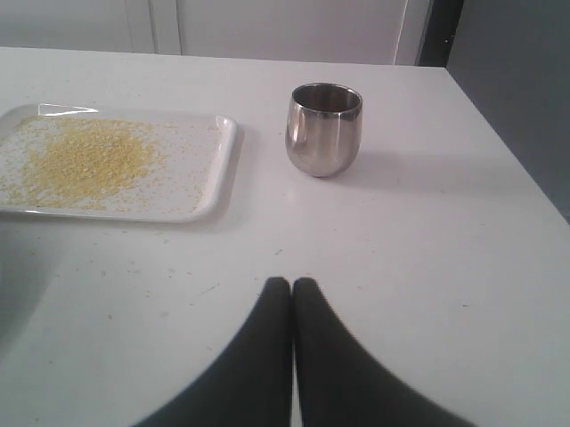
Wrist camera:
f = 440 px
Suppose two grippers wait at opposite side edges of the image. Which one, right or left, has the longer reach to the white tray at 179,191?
right
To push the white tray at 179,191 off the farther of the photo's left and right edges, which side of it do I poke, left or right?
left
